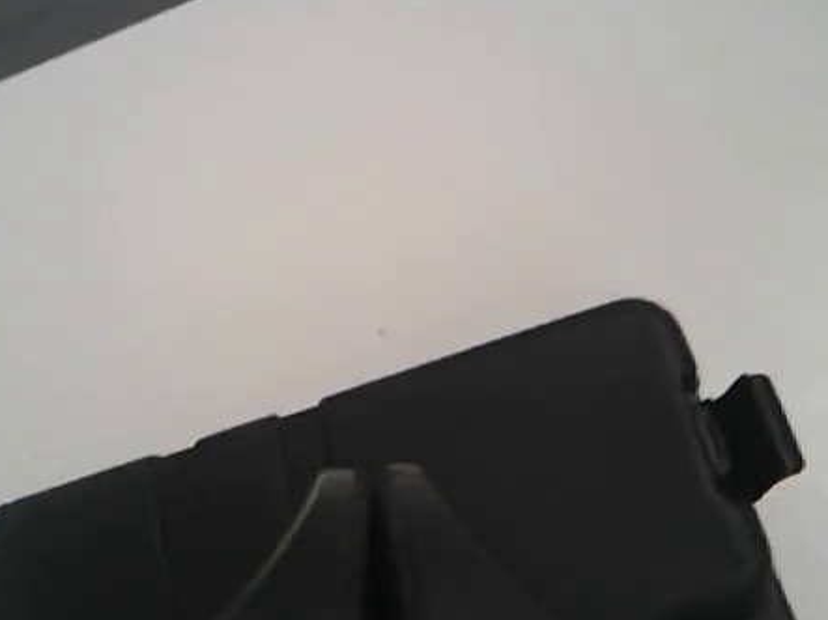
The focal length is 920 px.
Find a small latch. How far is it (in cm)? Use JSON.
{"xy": [750, 417], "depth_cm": 23.1}
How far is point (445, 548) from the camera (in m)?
0.09
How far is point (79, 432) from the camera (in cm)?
32.8
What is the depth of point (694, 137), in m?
0.30
